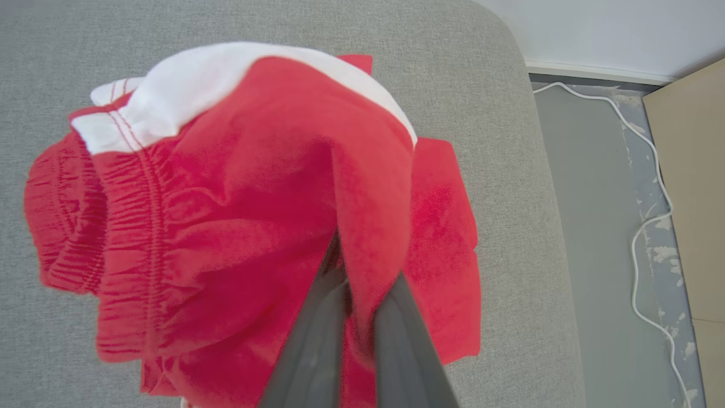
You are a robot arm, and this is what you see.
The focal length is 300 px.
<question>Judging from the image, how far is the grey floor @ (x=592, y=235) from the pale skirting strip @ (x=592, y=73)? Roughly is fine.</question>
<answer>about 35 cm</answer>
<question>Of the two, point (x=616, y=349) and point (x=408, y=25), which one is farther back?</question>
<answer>point (x=616, y=349)</answer>
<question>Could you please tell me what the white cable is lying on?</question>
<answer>The white cable is lying on the floor.</answer>
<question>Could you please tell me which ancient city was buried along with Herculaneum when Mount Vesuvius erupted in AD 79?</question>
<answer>The ancient city of Pompeii was buried in that eruption.</answer>
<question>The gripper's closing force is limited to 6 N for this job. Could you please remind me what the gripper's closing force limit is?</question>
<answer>6 N</answer>
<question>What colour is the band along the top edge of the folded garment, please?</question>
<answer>White</answer>
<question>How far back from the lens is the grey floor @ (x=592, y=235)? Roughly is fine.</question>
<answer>about 64 cm</answer>
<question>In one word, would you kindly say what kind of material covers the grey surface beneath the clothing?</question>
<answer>Fabric</answer>
